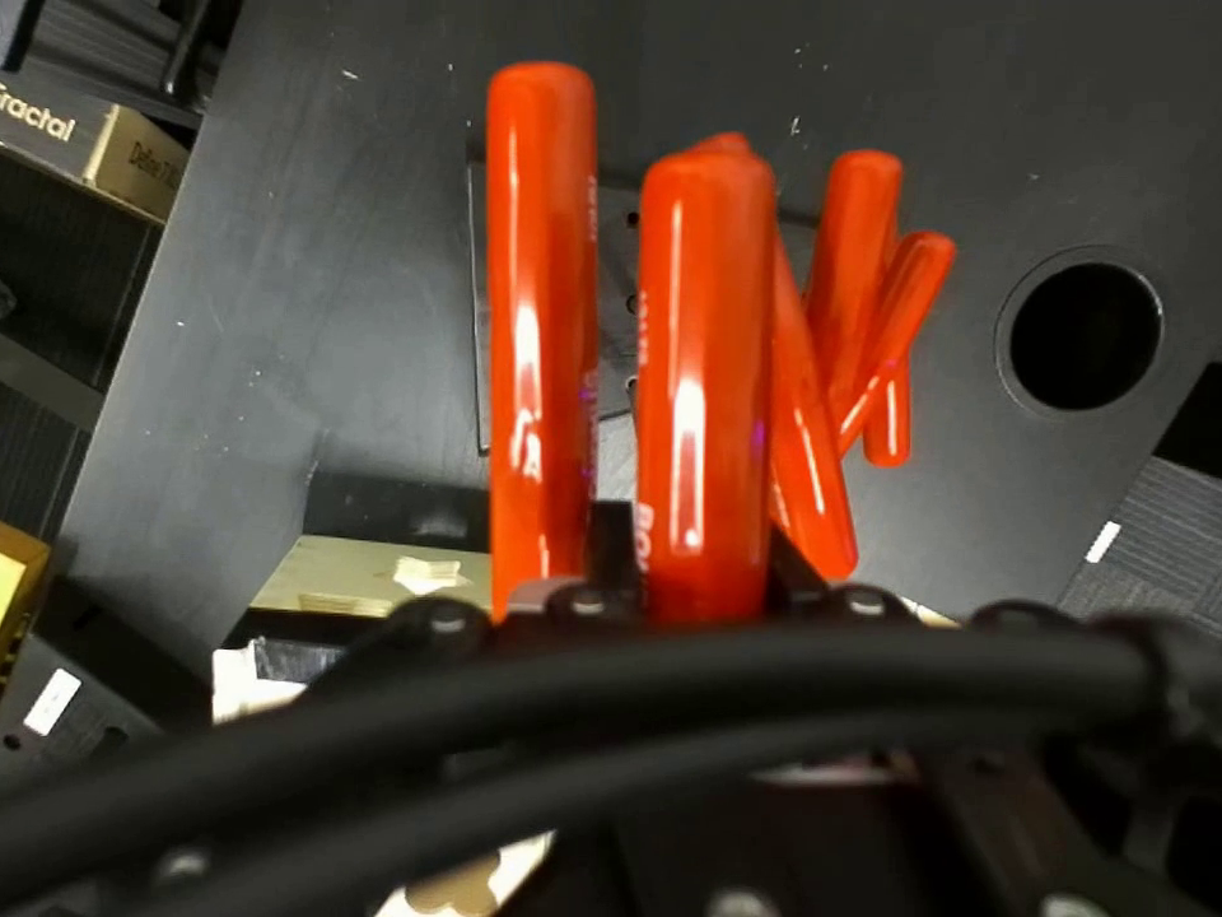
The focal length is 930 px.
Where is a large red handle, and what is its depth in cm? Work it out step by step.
Position in the image: (539, 112)
Edge pixels: (492, 342), (596, 340)
Apparent span = √((596 − 492)² + (342 − 340)²) = 104 px
Real span ≈ 1.9 cm
Distance from the camera = focal length × real span ÷ apparent span = 930 × 1.9 ÷ 104 = 17.0 cm
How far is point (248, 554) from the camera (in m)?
0.50
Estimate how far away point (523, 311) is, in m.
0.16
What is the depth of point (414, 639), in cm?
11.8
